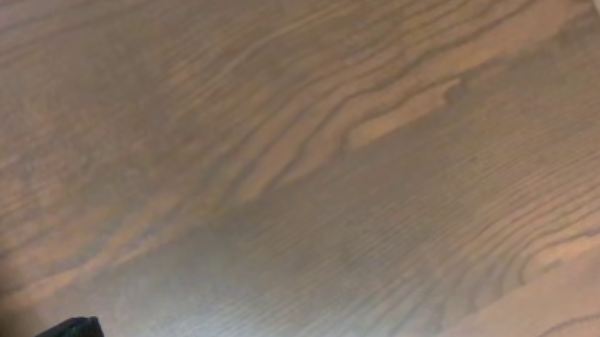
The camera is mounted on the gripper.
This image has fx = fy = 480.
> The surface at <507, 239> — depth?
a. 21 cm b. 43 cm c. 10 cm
b
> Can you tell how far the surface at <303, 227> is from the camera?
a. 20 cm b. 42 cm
b
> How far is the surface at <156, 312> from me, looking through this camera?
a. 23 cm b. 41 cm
b
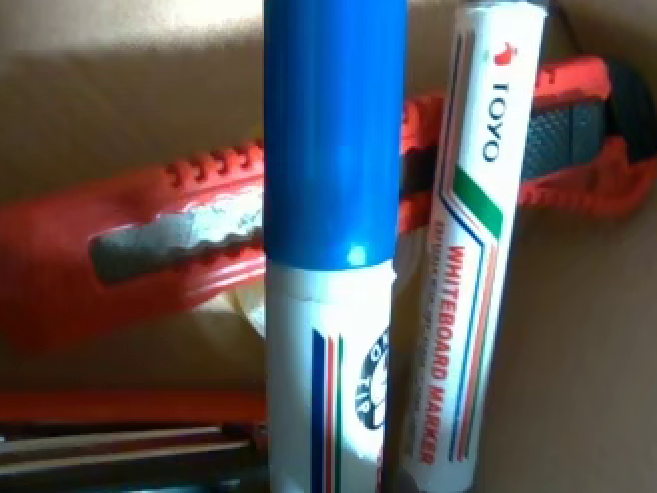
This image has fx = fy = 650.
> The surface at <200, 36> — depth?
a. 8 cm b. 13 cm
b
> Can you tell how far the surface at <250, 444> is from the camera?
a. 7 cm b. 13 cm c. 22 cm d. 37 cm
b
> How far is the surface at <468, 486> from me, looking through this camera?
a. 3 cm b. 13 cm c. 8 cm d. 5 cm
b
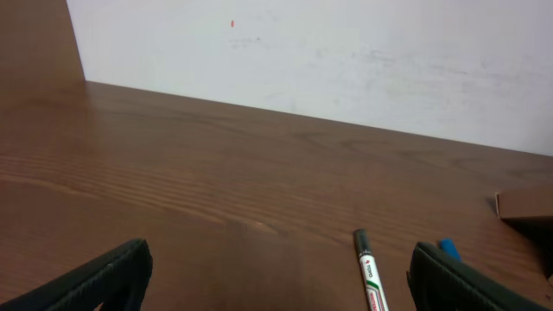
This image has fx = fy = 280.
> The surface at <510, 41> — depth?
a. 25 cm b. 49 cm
b
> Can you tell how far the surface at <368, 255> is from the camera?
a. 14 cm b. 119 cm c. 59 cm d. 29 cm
d
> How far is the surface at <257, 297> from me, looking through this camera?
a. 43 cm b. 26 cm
b
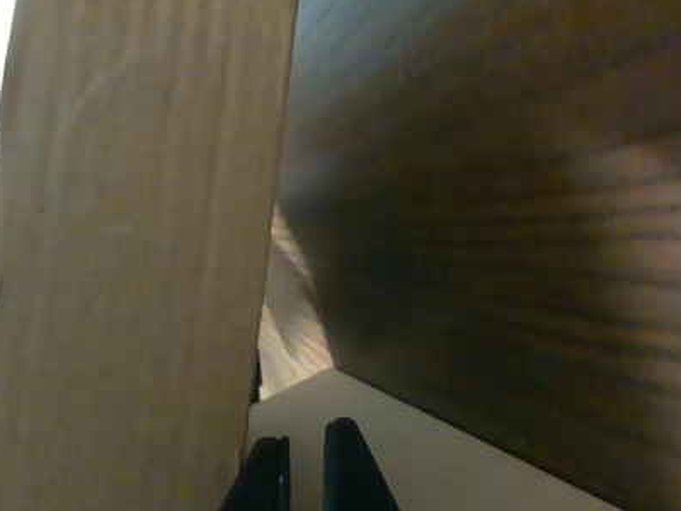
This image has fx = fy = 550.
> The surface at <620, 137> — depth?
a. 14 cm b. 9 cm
b
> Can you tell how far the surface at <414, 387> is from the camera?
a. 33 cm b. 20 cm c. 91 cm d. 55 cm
b
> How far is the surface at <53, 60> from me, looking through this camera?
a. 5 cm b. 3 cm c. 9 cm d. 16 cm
c
